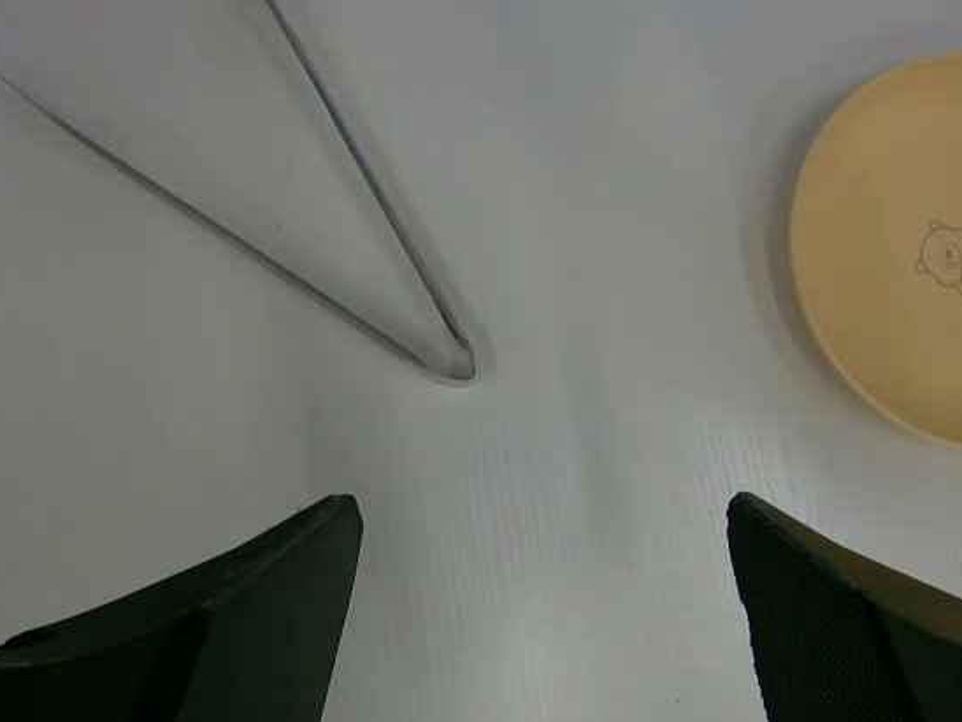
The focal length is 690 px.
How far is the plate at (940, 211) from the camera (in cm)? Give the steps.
Physical span ≈ 18.9 cm
Edges: (938, 58), (938, 438)
Apparent span = 438 - 58 = 380 px
Depth = focal length × physical span / apparent span = 690 × 18.9 / 380 = 34.3 cm
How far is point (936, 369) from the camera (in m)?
0.345
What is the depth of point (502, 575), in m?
0.326
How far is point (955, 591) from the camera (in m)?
0.341
